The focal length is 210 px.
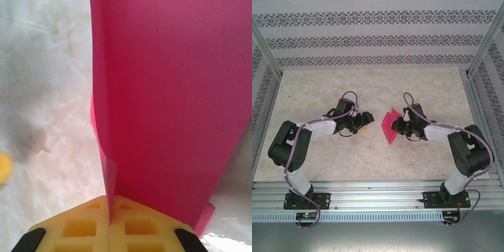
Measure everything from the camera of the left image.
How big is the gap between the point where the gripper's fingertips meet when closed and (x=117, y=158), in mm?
48

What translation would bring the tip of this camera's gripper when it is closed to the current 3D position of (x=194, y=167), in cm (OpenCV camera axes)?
(4.1, -1.5, 1.4)

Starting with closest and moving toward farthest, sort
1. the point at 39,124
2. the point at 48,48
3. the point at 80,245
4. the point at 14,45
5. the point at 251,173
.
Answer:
the point at 80,245 → the point at 251,173 → the point at 48,48 → the point at 39,124 → the point at 14,45

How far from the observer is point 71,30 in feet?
0.54

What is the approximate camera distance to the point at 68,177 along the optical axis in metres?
0.18

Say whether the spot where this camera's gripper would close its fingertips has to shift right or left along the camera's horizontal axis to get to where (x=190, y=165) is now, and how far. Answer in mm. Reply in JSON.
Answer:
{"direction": "right", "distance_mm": 39}

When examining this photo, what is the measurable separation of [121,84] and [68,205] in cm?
12.4

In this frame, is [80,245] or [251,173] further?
[251,173]

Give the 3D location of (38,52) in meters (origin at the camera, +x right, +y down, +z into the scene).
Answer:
(-0.086, -0.072, 0.198)

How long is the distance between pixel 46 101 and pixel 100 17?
9.4cm

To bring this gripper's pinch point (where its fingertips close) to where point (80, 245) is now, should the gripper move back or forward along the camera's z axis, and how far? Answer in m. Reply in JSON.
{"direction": "back", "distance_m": 0.037}

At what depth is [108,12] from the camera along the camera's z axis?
13.7cm

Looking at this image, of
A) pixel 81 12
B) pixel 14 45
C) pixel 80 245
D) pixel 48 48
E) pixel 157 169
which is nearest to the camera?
pixel 80 245

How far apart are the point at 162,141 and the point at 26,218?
0.22 metres

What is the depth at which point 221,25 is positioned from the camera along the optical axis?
0.10 m

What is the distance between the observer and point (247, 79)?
0.300 feet

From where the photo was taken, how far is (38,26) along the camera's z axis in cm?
19.4

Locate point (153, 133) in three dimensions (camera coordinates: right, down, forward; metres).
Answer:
(0.016, 0.004, 0.121)

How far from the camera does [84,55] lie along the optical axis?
0.516ft

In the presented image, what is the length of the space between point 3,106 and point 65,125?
139 millimetres

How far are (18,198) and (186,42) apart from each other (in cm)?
26.6

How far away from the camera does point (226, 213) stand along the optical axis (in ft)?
0.34

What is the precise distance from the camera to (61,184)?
0.628 ft

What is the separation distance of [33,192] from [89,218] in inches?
7.54

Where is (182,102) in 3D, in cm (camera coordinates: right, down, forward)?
(2.9, -1.2, 10.9)

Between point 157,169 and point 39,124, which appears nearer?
point 157,169

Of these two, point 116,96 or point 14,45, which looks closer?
point 116,96
